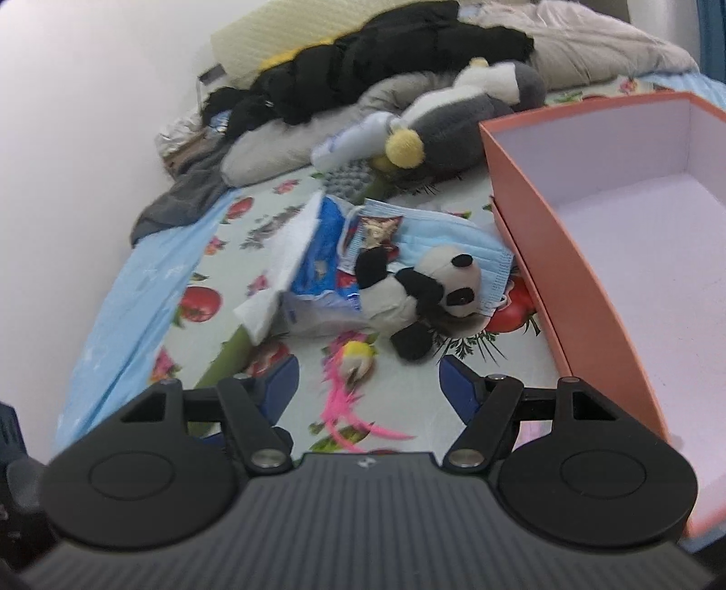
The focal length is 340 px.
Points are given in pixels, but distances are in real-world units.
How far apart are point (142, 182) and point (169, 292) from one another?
4.488 feet

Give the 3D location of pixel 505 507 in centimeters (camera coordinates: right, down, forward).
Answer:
(2.5, 4.1, 4.8)

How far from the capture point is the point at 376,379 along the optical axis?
0.29 metres

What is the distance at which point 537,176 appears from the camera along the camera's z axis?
315mm

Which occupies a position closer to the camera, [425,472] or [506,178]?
[425,472]

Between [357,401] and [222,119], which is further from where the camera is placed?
[222,119]

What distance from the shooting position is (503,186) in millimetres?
276

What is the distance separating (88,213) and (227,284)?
4.129 ft

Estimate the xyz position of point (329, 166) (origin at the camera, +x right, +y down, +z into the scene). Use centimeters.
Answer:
(-6.5, -19.7, 54.0)

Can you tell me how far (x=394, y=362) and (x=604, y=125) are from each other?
333 millimetres

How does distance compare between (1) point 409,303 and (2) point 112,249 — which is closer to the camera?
(1) point 409,303

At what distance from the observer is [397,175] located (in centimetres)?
48.7

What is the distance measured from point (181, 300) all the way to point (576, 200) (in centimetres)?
53.8

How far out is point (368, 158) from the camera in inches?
18.41

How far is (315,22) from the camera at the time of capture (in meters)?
1.43

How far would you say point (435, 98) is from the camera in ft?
1.32

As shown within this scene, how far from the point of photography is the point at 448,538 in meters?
0.04
